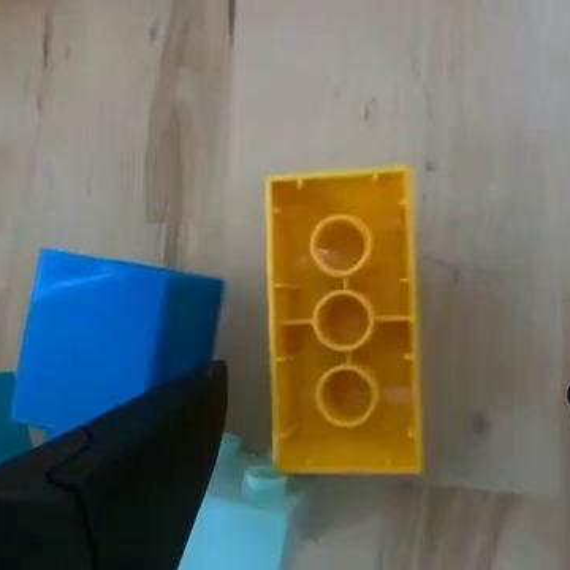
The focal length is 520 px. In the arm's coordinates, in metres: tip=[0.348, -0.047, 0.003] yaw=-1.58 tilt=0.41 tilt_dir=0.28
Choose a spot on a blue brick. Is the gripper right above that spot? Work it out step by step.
Blue brick: at (110, 341)
Going straight down, the gripper lands at: (398, 378)
Offset right in the image: about -0.059 m
Offset up in the image: about 0.008 m
Image right, in the arm's axes = (cos(yaw), sin(yaw)) = (cos(-1.58), sin(-1.58)) = (-0.009, -1.000)
Image up, in the arm's axes = (-sin(yaw), cos(yaw)) = (1.000, -0.009)
Move = offset right * image right + offset up * image up = -0.059 * (-0.009, -1.000) + 0.008 * (1.000, -0.009) = (0.009, 0.059) m
Target = tip + move = (0.348, -0.047) + (0.009, 0.059) = (0.357, 0.012) m
Distance to move = sqrt(0.009^2 + 0.059^2) = 0.060 m
Lined up (within 0.02 m)? 0.060 >= 0.02, so no
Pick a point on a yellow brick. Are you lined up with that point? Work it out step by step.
Yellow brick: at (344, 325)
Going straight down, the gripper lands at: (398, 378)
Offset right in the image: about -0.012 m
Offset up in the image: about 0.011 m
Image right, in the arm's axes = (cos(yaw), sin(yaw)) = (cos(-1.58), sin(-1.58)) = (-0.009, -1.000)
Image up, in the arm's axes = (-sin(yaw), cos(yaw)) = (1.000, -0.009)
Move = offset right * image right + offset up * image up = -0.012 * (-0.009, -1.000) + 0.011 * (1.000, -0.009) = (0.011, 0.012) m
Target = tip + move = (0.348, -0.047) + (0.011, 0.012) = (0.359, -0.035) m
Distance to move = sqrt(0.011^2 + 0.012^2) = 0.016 m
Lined up (within 0.02 m)? 0.016 < 0.02, so yes
